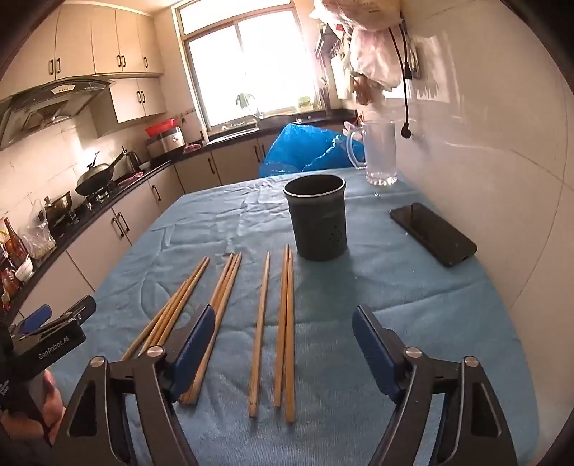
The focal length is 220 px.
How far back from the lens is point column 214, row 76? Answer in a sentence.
Relative to the camera, point column 214, row 76 sits at a depth of 161.2cm.
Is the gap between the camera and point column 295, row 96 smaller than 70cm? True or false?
False.
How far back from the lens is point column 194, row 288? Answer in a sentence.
The camera is separated from point column 194, row 288 by 30.7cm.
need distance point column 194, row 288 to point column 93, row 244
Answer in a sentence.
The estimated distance from point column 93, row 244 to point column 194, row 288 is 96.9cm.
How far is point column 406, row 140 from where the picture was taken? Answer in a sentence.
From the lens, point column 406, row 140 is about 63.1cm away.
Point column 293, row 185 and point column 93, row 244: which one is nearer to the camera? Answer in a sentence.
Of point column 293, row 185 and point column 93, row 244, the lower depth value goes to point column 293, row 185.
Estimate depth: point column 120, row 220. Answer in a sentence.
Looking through the camera, point column 120, row 220 is about 100.5cm away.
